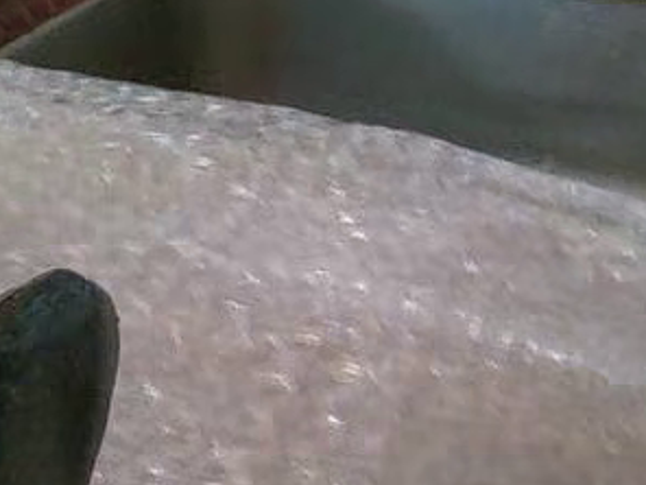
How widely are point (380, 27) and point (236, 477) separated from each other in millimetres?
463

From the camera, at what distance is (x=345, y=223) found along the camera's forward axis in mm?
197

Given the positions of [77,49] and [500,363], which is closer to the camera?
[500,363]

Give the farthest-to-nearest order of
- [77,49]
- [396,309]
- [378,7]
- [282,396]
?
1. [378,7]
2. [77,49]
3. [396,309]
4. [282,396]

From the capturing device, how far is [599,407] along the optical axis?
6.07 inches

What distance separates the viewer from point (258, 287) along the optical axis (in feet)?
0.578

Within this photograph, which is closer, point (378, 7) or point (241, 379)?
point (241, 379)

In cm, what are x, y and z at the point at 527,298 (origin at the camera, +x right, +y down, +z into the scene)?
(4.1, 1.1, 17.8)

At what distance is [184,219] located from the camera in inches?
7.71

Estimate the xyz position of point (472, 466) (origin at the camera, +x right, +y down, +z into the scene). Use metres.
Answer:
(0.024, 0.036, 0.141)

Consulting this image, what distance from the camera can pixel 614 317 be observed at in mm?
175

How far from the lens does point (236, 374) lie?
15.4 centimetres

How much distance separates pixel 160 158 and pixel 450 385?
10.1 centimetres

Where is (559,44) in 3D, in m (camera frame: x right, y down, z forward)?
(0.144, -0.120, 0.536)

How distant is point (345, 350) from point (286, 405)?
1.8 cm

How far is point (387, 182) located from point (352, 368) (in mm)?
68

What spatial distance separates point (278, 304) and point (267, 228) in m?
0.027

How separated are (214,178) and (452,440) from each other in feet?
0.313

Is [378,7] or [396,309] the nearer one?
[396,309]

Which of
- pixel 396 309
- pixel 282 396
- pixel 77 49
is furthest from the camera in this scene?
pixel 77 49

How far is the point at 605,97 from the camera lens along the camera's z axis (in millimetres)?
544

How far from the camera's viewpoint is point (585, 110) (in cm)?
55.1

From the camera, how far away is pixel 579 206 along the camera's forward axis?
0.208 meters
